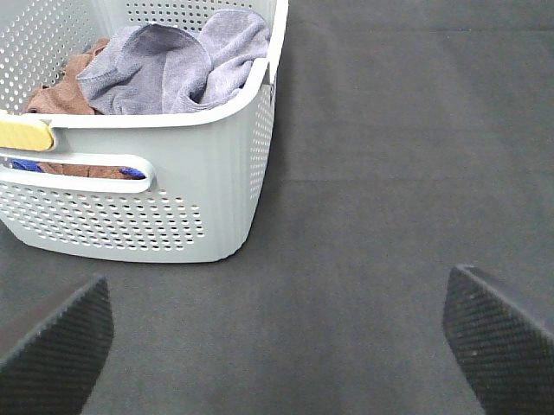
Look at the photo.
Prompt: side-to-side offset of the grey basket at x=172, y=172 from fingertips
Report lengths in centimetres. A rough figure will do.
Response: Left by 7 centimetres

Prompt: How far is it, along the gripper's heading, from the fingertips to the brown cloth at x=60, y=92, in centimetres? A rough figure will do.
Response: 36 centimetres

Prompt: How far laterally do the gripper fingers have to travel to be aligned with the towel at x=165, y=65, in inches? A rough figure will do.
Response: Left by 5 inches

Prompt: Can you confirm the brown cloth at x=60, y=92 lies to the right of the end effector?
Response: No

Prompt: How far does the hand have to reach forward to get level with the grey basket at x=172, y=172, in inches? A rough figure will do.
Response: 7 inches

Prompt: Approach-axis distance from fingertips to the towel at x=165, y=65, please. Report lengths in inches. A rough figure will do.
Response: 16 inches

